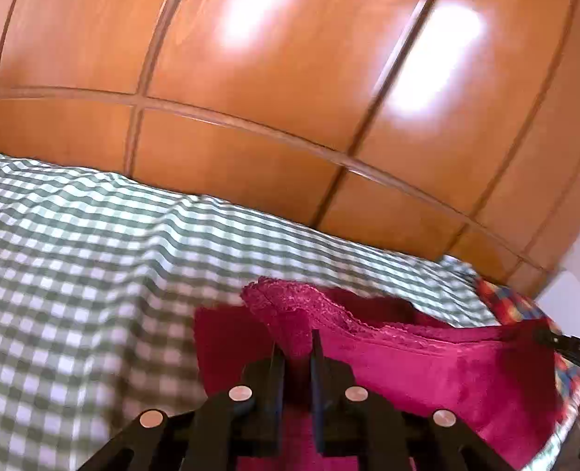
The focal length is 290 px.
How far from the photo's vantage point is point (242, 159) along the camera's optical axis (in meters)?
0.498

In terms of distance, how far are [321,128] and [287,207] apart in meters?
0.169

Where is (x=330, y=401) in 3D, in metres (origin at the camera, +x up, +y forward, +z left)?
(-0.048, 0.073, -0.012)

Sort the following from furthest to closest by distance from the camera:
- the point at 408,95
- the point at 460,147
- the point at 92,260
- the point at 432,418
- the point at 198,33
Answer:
the point at 460,147
the point at 408,95
the point at 198,33
the point at 92,260
the point at 432,418

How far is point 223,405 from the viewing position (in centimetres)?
6.7

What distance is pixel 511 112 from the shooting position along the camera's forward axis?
1.565ft

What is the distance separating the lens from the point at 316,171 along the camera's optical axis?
1.749 feet

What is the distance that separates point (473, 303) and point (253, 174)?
1.839 ft

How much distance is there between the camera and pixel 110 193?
0.372m

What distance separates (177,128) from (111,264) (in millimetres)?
271

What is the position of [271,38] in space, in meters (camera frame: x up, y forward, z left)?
(0.319, 0.383, 0.030)

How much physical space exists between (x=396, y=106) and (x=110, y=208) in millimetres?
506

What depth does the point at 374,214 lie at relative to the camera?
1.980 ft

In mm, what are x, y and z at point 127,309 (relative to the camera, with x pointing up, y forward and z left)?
(-63, 226, 149)

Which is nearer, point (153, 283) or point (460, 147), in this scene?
point (153, 283)

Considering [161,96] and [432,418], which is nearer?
[432,418]

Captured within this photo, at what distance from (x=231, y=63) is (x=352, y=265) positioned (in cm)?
39.4

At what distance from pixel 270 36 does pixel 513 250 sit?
925 mm

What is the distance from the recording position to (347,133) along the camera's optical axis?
0.496m

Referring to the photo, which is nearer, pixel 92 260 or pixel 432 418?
pixel 432 418

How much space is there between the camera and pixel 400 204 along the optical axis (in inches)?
23.53

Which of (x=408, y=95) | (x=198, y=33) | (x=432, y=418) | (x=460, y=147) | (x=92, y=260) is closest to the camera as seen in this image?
(x=432, y=418)

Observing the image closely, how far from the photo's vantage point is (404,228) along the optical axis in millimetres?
638
